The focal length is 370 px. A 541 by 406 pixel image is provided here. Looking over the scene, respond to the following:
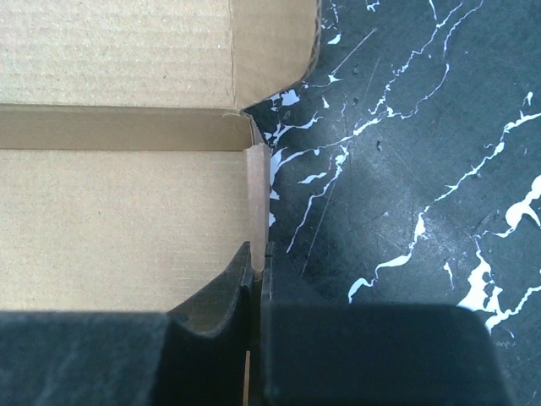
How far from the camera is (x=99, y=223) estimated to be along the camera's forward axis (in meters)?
0.17

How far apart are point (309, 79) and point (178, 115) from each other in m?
0.07

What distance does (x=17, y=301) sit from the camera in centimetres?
17.1

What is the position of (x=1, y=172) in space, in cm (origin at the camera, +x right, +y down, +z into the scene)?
(-12.1, -1.4, 16.7)

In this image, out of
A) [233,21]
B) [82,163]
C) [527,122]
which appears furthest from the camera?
[82,163]

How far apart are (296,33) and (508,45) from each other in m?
0.10

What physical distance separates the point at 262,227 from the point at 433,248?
77 millimetres

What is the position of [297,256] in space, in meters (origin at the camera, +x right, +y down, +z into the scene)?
(0.012, 0.024, 0.161)

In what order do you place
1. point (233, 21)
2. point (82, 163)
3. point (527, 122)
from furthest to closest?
point (82, 163)
point (527, 122)
point (233, 21)

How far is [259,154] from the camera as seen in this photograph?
11.8cm

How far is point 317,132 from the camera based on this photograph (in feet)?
0.52

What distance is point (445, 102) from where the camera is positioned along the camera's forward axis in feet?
0.49

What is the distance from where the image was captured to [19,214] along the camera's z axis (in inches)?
6.61

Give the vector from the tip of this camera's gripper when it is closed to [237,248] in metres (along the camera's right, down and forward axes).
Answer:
(-0.011, 0.001, 0.014)

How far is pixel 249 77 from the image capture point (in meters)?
0.11

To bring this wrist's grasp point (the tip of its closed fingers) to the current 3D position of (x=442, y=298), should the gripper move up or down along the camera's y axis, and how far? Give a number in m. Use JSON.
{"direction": "down", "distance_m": 0.021}

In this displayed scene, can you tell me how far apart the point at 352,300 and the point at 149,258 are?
92mm

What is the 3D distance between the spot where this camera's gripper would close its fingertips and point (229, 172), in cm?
3.7

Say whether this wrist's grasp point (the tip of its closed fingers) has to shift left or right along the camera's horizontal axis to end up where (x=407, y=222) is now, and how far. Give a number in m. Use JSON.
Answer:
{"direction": "right", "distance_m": 0.061}

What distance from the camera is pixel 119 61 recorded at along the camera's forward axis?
0.11 meters

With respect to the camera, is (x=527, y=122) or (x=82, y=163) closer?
(x=527, y=122)

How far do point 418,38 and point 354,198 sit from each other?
0.232 feet

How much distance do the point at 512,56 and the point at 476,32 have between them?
0.02 meters

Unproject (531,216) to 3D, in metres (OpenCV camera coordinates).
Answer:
(0.106, 0.006, 0.144)

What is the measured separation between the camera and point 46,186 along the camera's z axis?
0.17m

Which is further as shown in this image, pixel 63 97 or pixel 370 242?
pixel 370 242
